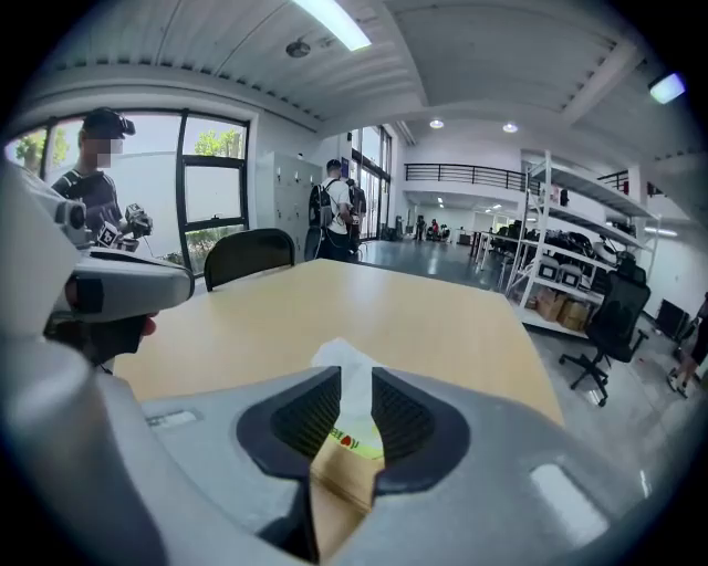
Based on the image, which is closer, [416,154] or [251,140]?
[251,140]

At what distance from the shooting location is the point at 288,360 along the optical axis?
10.92 inches

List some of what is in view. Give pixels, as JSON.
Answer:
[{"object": "crumpled white paper tissue", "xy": [349, 359]}, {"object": "box", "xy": [344, 470]}]

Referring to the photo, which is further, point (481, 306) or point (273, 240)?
point (273, 240)

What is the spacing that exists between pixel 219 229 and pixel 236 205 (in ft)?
1.323

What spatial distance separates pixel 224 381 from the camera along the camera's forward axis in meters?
0.211

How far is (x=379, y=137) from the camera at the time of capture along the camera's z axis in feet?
13.874

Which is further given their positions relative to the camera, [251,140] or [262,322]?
[251,140]

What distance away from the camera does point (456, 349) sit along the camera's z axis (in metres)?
0.306

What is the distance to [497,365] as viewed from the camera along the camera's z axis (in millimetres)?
249

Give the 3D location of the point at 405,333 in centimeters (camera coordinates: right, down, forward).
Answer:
(11.5, 11.7, 36.7)

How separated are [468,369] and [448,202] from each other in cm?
538.1

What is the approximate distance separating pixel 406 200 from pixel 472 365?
18.066 feet

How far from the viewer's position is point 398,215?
15.971ft

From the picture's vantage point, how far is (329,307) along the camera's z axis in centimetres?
46.8

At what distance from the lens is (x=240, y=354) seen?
27.6 centimetres

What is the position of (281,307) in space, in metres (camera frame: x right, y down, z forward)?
(-0.213, 0.073, 0.457)

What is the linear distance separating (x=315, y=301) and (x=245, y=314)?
8.21 inches
